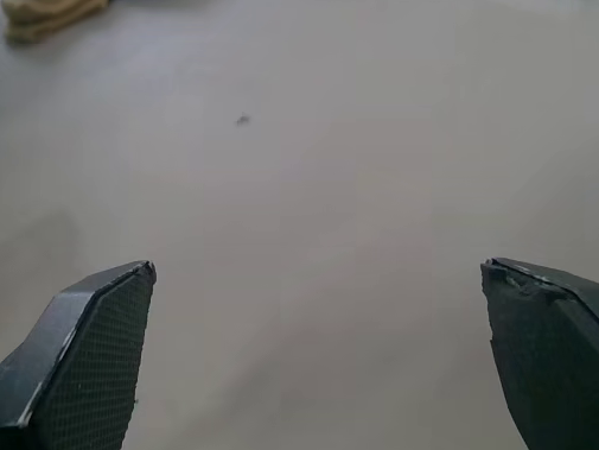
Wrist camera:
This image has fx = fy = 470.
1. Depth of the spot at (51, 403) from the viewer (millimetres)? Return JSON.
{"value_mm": 57}
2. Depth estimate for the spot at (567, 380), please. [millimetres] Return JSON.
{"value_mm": 72}
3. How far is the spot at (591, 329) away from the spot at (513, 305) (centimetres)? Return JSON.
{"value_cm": 2.0}
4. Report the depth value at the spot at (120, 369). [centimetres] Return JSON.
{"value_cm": 7.8}
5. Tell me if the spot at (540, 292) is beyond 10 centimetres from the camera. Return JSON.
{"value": false}
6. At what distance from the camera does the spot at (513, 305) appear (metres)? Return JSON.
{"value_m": 0.089}
